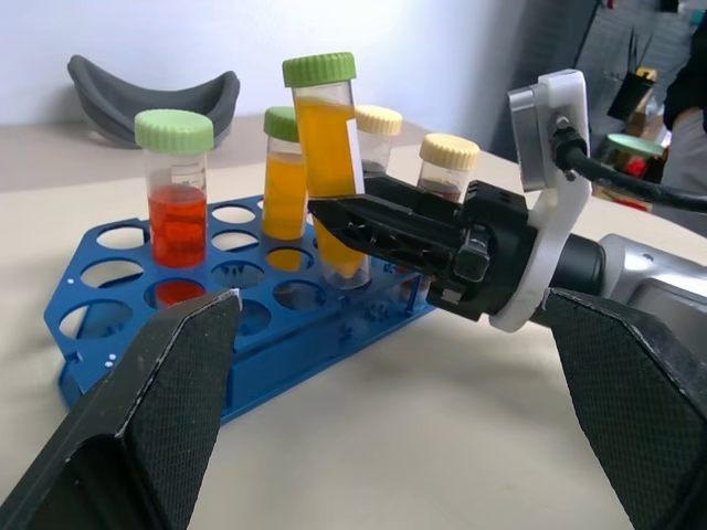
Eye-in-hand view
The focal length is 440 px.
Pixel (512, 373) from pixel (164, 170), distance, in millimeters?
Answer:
Best guess: 225mm.
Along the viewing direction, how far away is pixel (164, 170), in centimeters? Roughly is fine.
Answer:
20cm.
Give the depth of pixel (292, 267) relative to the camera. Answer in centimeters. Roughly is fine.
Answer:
26cm or so.
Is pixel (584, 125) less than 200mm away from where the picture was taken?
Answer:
yes
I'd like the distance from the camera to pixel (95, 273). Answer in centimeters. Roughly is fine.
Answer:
Somewhere near 23cm.
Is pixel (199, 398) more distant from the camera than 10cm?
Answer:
no
